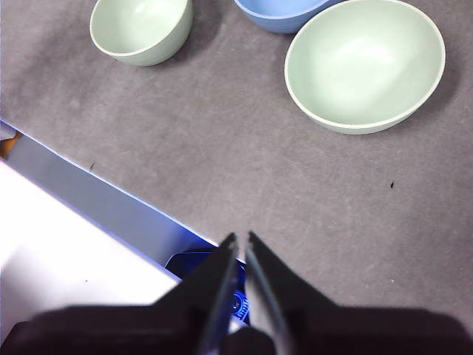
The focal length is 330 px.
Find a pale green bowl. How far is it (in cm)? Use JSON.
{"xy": [140, 29], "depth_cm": 45.9}
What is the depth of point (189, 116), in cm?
40.0
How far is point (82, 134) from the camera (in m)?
0.438
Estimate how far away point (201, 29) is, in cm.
43.7
